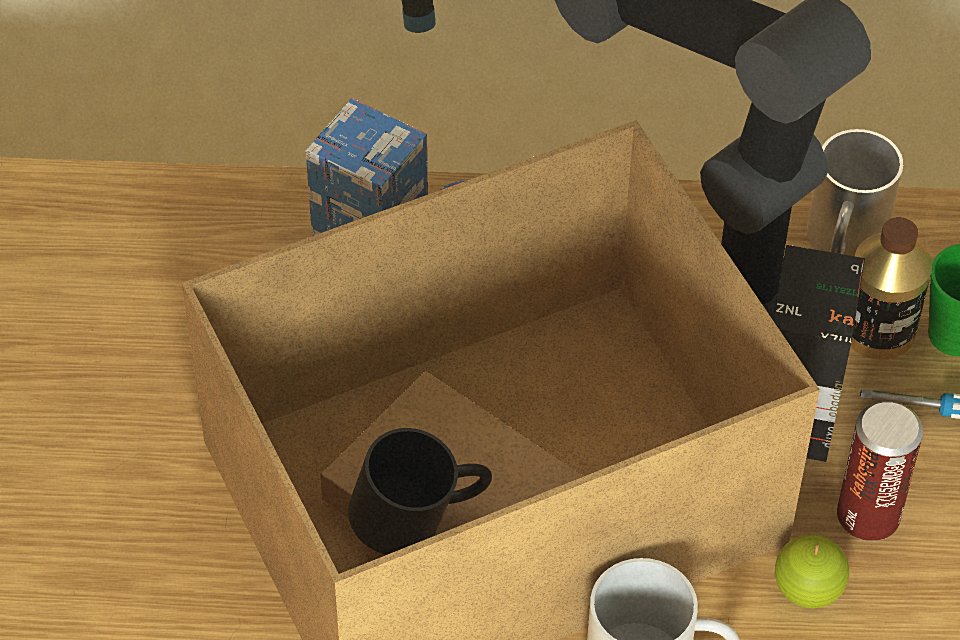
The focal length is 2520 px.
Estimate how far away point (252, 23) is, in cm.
261.6
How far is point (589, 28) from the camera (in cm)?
210.8
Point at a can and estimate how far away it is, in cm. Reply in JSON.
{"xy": [879, 470], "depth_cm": 199.7}
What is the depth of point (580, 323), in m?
2.214
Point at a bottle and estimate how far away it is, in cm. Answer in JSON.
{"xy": [891, 290], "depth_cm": 212.0}
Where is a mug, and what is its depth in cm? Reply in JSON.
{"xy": [854, 191], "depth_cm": 218.3}
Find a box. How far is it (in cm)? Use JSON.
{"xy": [819, 326], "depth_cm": 200.3}
